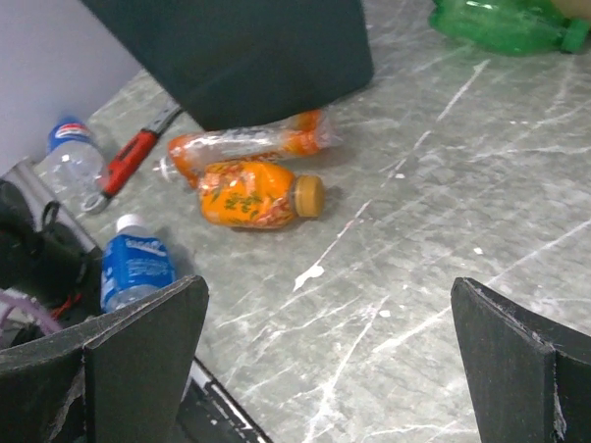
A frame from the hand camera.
**Which way must the fuller orange bottle at pixel (250, 193) move, left or right in the image, to line up with the gripper?**
right

**Looking at this wrist camera image, in which direction, left or right, would the crushed orange-capped bottle at pixel (245, 142) have to be shifted to sit in line with the gripper?**
right

